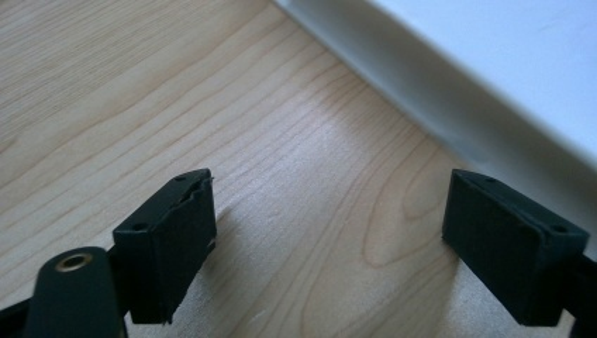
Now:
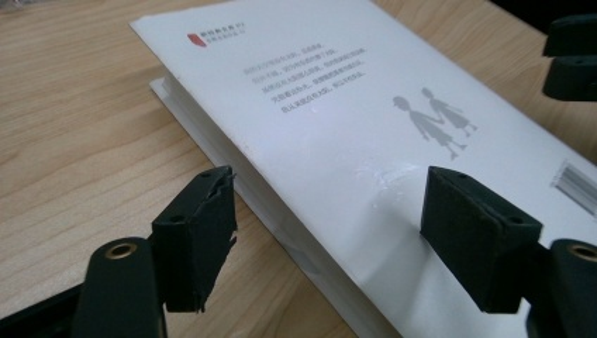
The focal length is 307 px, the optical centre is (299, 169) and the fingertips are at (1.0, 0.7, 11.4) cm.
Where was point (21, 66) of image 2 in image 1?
[14, 48]
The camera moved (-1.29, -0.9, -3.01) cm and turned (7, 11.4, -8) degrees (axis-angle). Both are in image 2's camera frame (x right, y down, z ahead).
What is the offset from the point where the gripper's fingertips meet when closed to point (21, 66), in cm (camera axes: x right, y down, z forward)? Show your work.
In image 1: (14, 48)
Lens distortion: small
With the camera's turn undone = (14, 48) rotated by (-7, -11.4, 8) degrees = (-82, 18)
Shift in x = -82 − 21 = -103 px
Pixels from centre = -82 − 299 = -381 px
Depth = (focal length × move right − pixels from centre × move ahead) / shift = (307 × (-1.29) − (-381) × (-3.01)) / (-103) = (-396.03 − 1146.81) / (-103) = -1542.84 / (-103) = 15.0 cm
Right of the camera = (x − centre x) × depth / focal length = (21 − 299) × 15.0 / 307 = -13.6 cm
Down from the camera = (y − centre y) × depth / focal length = (66 − 169) × 15.0 / 307 = -5.0 cm
From the fingertips = (right, down, depth) − fingertips = (-13.6, -5.0, 15.0) − (1.0, 0.7, 11.4) = (-14.6, -5.7, 3.6) cm
Between the fingers? no
